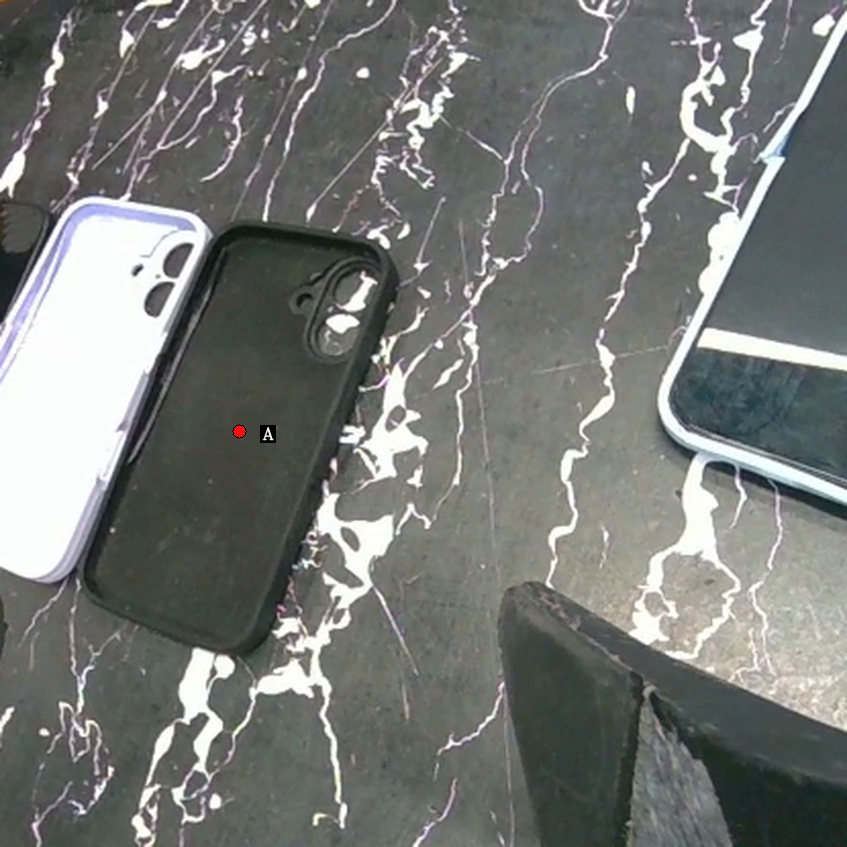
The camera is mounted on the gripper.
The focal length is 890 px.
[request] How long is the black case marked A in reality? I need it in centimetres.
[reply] 15.3 cm.
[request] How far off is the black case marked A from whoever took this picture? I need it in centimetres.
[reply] 31.2 cm.
